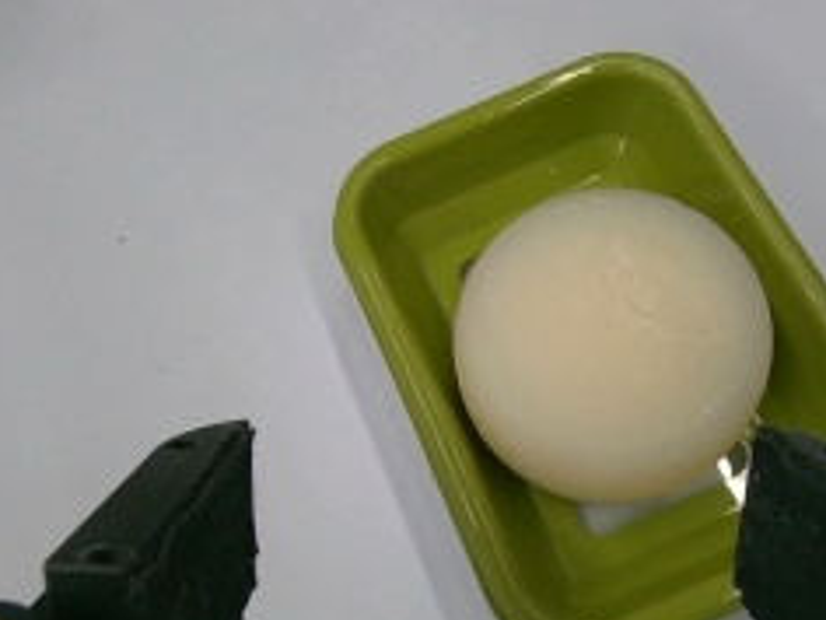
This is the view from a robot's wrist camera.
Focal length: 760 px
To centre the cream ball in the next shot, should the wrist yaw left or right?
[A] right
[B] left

A

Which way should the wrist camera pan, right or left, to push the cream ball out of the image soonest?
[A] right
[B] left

B

